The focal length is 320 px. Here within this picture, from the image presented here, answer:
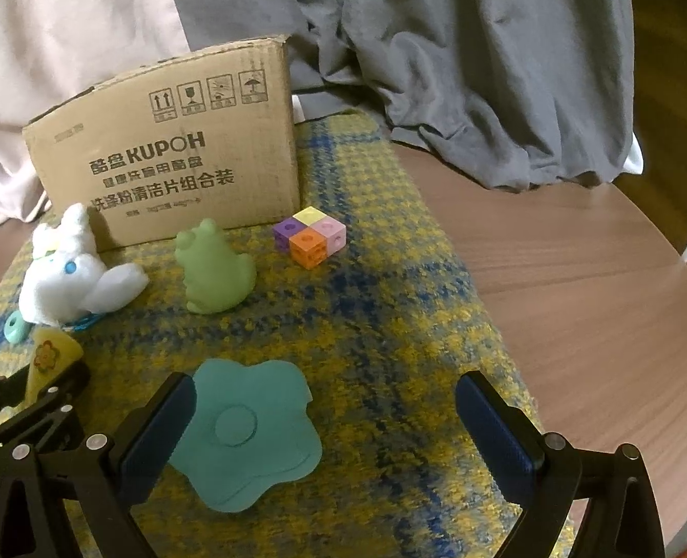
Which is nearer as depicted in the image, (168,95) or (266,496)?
(266,496)

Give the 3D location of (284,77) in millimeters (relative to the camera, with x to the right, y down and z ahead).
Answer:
(-37, -133, 175)

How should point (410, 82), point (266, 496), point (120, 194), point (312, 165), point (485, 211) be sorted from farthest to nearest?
point (410, 82) > point (312, 165) > point (485, 211) > point (120, 194) > point (266, 496)

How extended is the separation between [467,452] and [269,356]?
0.399 ft

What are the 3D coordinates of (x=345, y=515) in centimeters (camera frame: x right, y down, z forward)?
(0.3, 10.7, 11.4)

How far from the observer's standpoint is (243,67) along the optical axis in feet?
0.527

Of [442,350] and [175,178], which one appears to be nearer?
[442,350]

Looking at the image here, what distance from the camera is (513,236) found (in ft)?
0.871

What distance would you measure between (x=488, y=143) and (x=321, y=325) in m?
0.296

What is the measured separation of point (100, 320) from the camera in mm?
188

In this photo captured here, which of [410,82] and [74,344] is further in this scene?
[410,82]

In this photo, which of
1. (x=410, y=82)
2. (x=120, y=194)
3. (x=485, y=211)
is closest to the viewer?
(x=120, y=194)

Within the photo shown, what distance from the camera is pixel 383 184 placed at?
0.308 meters

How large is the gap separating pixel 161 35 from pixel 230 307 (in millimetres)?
450

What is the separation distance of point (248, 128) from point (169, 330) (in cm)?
14.8

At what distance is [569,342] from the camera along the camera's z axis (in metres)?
0.184

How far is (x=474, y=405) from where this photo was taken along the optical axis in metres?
0.090

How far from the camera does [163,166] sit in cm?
19.9

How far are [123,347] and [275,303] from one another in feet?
0.370

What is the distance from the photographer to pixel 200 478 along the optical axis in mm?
108

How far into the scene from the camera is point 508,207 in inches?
11.84

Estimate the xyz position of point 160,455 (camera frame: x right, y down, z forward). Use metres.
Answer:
(-0.052, 0.051, 0.070)

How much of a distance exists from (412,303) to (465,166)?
216 millimetres
